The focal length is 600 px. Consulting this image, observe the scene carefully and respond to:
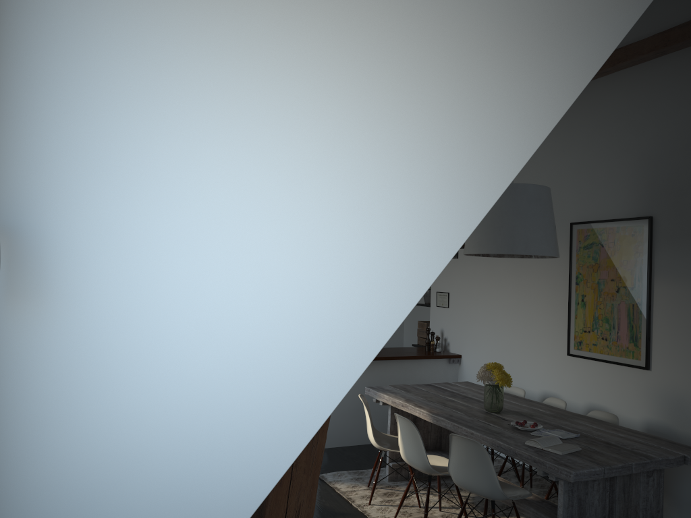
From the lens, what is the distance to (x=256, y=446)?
1128 millimetres

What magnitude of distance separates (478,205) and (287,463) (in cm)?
69

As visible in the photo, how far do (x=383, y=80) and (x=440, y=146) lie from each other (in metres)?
0.19

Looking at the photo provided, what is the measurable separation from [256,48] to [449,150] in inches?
18.4

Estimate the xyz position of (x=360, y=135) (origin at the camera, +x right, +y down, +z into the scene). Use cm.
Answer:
(3, -25, 123)

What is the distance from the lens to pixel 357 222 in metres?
1.22

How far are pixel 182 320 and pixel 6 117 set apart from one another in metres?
0.44

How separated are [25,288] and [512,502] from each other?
11.9 ft

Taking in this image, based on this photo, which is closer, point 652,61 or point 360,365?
point 360,365

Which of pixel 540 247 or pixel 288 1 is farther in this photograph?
pixel 540 247

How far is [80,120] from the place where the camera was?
1003 millimetres

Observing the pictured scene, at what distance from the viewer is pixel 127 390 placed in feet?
3.38

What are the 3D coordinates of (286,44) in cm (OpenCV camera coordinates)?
(-11, -42, 116)

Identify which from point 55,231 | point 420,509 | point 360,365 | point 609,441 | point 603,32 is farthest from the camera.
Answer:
point 420,509

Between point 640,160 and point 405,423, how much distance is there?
2.79 m

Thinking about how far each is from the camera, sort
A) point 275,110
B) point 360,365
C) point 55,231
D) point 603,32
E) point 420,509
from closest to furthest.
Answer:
point 55,231 < point 275,110 < point 360,365 < point 603,32 < point 420,509

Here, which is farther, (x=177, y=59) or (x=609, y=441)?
(x=609, y=441)

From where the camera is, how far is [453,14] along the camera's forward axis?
1328 mm

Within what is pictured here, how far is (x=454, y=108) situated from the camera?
4.36ft

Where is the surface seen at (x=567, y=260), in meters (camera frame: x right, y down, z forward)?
(2.00, 0.01, 5.38)

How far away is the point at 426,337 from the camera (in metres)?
7.53

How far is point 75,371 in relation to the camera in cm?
100

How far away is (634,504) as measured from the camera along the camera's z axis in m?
3.62
